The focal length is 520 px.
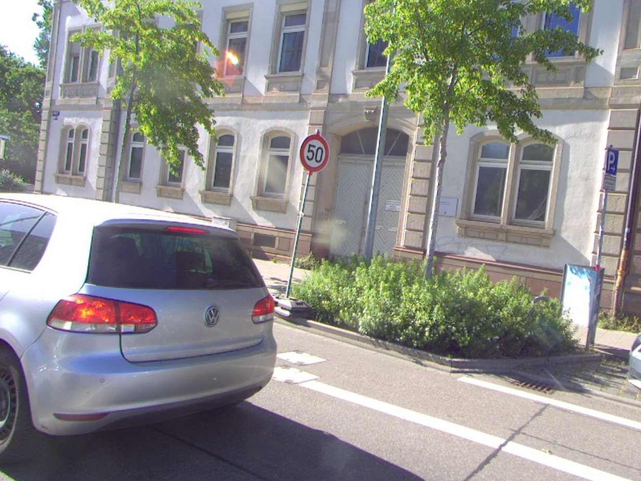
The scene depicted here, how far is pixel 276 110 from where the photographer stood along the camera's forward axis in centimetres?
1612

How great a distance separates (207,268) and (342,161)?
1194 cm

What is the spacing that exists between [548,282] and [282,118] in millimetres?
9152

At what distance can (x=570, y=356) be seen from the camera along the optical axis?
24.2ft

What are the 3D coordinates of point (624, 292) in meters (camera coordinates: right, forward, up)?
(6.19, 9.81, -1.02)

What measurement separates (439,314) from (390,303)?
2.67 ft

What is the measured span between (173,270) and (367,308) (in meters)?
4.58

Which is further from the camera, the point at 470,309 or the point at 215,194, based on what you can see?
the point at 215,194

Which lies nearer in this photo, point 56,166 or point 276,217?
point 276,217

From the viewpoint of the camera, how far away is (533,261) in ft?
36.3

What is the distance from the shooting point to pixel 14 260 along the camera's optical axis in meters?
3.46

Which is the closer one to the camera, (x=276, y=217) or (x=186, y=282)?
(x=186, y=282)

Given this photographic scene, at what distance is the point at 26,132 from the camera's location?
53673 millimetres

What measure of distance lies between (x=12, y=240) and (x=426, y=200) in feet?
34.0

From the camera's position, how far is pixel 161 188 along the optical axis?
1927 centimetres

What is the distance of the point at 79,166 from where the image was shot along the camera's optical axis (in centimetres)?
2285

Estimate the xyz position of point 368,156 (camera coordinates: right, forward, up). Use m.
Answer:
(1.37, 14.51, 2.28)

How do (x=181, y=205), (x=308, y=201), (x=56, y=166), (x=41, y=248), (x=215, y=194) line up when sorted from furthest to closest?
(x=56, y=166)
(x=181, y=205)
(x=215, y=194)
(x=308, y=201)
(x=41, y=248)

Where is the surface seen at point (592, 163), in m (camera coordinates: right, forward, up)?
(5.80, 10.38, 1.60)

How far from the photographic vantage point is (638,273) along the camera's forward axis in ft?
31.6

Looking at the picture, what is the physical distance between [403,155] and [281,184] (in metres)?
4.19

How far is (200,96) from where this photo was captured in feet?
48.4

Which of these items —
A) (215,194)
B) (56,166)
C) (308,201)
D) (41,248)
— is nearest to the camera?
(41,248)
